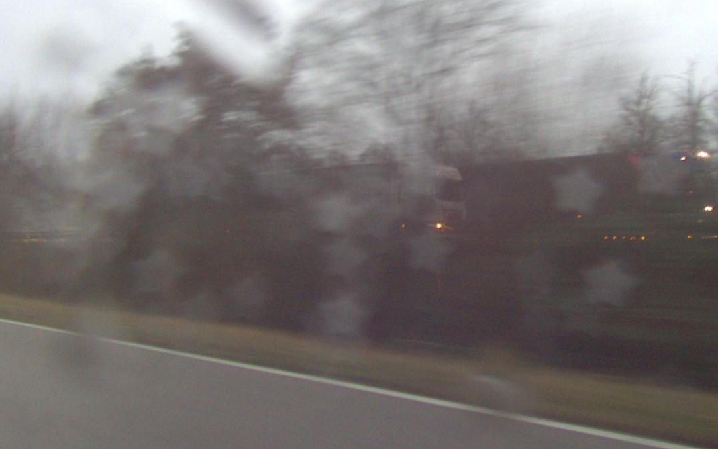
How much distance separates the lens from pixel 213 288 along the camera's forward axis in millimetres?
16359

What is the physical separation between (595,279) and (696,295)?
1626 mm

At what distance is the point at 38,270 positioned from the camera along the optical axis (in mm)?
28310

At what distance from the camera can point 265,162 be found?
18858 mm

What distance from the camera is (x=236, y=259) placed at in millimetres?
16261

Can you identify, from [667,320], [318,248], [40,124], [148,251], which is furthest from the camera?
[40,124]

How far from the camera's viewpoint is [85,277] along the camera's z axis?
74.9 ft

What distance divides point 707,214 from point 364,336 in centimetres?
650

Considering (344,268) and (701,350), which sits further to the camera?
(344,268)

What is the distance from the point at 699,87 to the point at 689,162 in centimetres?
122

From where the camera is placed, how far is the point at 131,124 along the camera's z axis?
2356 centimetres

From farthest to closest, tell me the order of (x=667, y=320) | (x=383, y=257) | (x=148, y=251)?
(x=148, y=251), (x=383, y=257), (x=667, y=320)

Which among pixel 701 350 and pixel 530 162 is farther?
pixel 530 162

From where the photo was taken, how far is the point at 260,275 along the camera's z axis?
1510cm

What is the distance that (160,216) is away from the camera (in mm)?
19829

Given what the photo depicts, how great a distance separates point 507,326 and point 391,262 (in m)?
3.59

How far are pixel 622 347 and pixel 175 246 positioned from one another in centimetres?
1265

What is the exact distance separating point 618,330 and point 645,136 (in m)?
3.61

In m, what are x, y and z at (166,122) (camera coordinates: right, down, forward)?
(-6.97, -3.62, 24.43)

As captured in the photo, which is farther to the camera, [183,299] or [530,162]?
[183,299]

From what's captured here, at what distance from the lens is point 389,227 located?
45.3 feet

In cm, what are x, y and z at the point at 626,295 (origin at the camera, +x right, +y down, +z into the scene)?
(384, 99, 933)

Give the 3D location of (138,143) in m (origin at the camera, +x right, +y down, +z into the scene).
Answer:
(-7.47, -2.68, 22.85)
